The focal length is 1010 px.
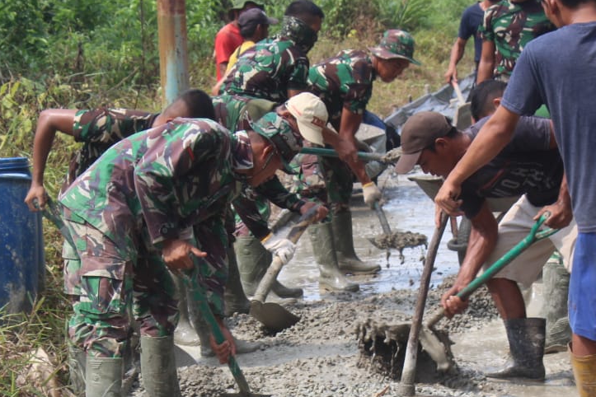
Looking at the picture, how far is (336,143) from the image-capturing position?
21.0 feet

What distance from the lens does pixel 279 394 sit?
15.6 ft

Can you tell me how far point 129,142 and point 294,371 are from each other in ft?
5.17

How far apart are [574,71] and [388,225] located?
458 cm

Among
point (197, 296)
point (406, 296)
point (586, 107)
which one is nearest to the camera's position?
point (586, 107)

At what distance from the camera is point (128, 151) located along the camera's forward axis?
434 centimetres

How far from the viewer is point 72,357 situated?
4.91 meters

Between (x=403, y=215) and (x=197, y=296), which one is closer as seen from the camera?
(x=197, y=296)

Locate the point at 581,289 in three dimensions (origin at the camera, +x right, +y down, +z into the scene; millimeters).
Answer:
(1068, 346, 3870)

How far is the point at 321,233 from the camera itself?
274 inches

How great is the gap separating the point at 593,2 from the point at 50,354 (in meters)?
3.22

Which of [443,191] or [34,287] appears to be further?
[34,287]

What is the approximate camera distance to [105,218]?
423cm

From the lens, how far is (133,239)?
14.2ft

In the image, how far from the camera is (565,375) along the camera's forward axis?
17.0ft

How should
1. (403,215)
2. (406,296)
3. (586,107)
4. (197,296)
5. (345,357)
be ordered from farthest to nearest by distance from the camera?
(403,215) > (406,296) > (345,357) > (197,296) > (586,107)

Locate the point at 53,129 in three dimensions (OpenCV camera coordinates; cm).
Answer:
(-129, -37, 529)

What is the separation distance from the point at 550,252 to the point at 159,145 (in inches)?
85.3

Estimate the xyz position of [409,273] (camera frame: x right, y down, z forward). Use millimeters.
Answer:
(823, 555, 7525)

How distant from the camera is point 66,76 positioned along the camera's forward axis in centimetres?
977

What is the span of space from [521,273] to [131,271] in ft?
6.49

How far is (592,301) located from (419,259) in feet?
13.5

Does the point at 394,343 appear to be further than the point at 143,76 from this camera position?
No
